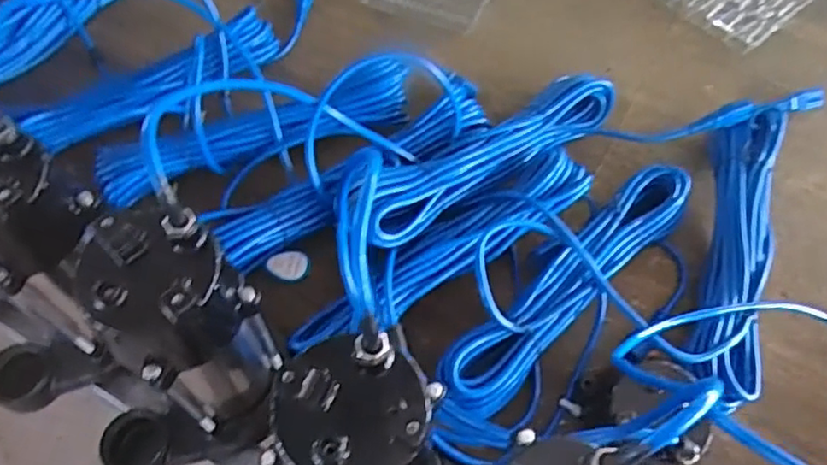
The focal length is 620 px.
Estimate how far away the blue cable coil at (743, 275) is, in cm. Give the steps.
Opposite edges: (768, 108), (737, 405)
Physical span ≈ 29.9 cm
Apparent span = √((768 − 737)² + (405 − 108)²) = 299 px
Distance = focal length × physical span / apparent span = 620 × 29.9 / 299 = 62.0 cm
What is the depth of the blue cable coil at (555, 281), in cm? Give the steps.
Opposite edges: (683, 169), (449, 407)
Physical span ≈ 31.9 cm
Apparent span = √((683 − 449)² + (407 − 169)²) = 334 px
Distance = focal length × physical span / apparent span = 620 × 31.9 / 334 = 59.2 cm
